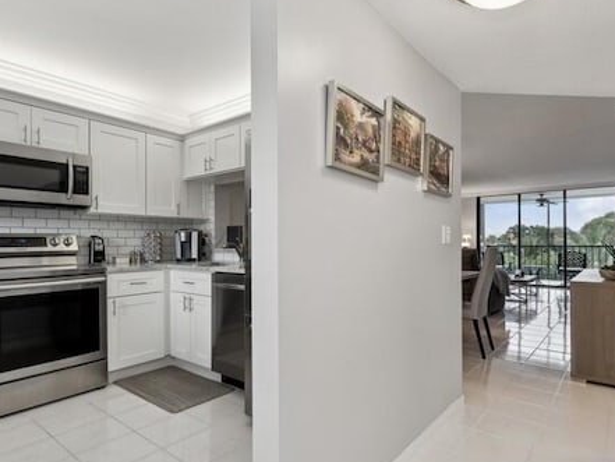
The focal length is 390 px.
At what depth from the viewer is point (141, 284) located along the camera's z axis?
332 centimetres

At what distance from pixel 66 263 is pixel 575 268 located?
33.6ft

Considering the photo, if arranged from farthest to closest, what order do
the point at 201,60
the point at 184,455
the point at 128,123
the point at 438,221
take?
1. the point at 128,123
2. the point at 201,60
3. the point at 438,221
4. the point at 184,455

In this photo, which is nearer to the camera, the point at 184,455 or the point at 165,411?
the point at 184,455

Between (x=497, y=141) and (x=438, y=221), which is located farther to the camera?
(x=497, y=141)

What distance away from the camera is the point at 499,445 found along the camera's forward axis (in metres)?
2.06

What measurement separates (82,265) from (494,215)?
9.92m

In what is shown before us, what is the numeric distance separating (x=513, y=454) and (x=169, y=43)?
319 cm

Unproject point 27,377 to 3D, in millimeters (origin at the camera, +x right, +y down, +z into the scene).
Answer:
(-1871, 988, 2625)

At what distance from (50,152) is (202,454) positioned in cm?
249

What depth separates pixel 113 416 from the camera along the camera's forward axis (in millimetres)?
2503

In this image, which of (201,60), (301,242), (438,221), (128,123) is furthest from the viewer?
(128,123)

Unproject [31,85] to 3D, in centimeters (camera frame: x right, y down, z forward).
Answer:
(-200, -104, 299)

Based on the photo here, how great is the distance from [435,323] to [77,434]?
2220 mm

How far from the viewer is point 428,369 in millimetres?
2188

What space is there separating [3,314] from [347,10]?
9.03 ft

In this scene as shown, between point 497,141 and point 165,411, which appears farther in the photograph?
point 497,141

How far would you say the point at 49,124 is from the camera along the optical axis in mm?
3121

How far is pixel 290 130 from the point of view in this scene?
1.31 meters

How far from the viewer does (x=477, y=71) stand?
238cm

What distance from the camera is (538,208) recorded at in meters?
9.56

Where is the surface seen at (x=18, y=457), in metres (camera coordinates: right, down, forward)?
(-1.51, 1.19, 2.03)

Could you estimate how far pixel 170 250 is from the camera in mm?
4111
